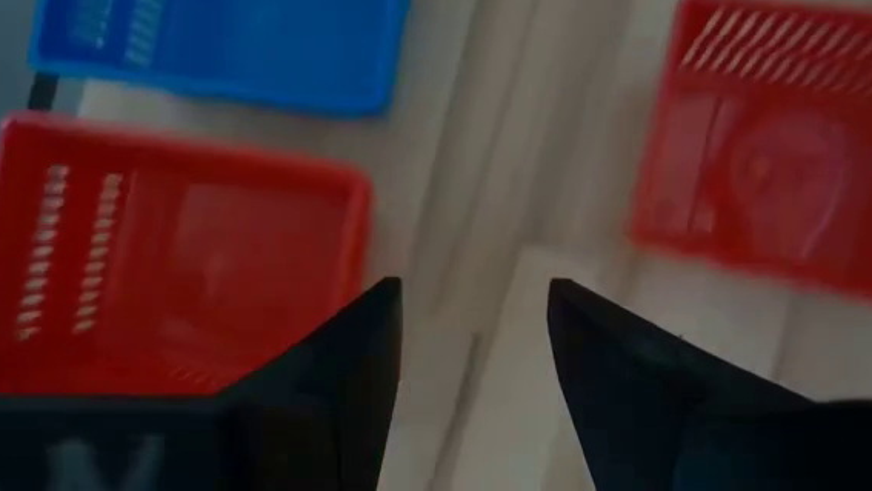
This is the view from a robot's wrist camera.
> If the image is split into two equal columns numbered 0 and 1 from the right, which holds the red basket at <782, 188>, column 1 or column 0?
column 0
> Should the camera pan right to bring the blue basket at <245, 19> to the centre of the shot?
no
